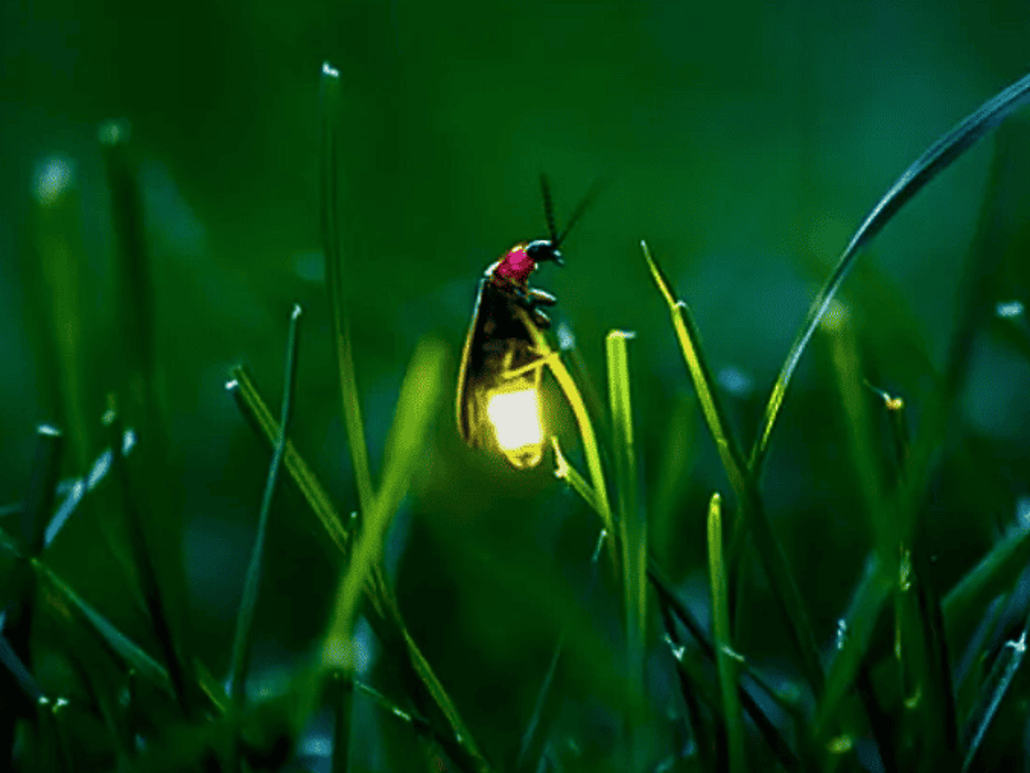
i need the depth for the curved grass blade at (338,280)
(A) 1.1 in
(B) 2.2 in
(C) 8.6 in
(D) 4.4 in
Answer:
(D)
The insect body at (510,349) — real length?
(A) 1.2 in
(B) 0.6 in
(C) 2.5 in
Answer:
(B)
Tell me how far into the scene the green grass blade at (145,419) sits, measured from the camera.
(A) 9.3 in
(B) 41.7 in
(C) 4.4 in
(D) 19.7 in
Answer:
(C)
